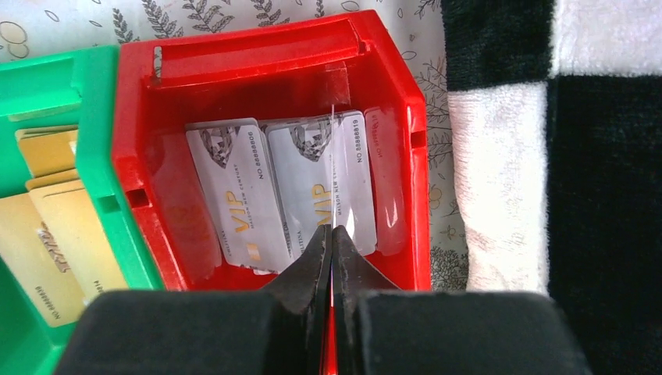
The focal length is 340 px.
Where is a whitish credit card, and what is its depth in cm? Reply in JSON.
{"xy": [226, 142], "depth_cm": 17.6}
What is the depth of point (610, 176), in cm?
11.1
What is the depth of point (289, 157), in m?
0.18
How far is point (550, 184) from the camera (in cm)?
12.7
